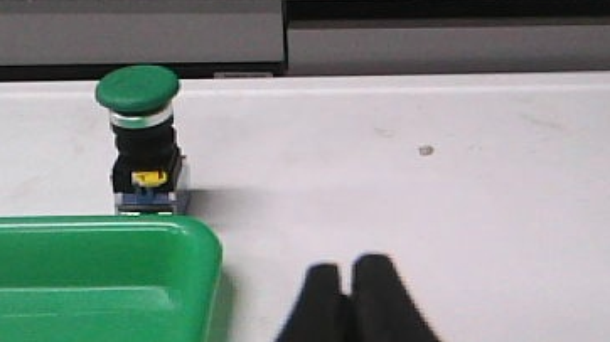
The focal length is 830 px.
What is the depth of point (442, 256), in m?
0.40
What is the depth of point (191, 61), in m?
0.56
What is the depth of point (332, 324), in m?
0.09
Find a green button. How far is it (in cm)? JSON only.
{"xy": [137, 88], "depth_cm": 38.7}
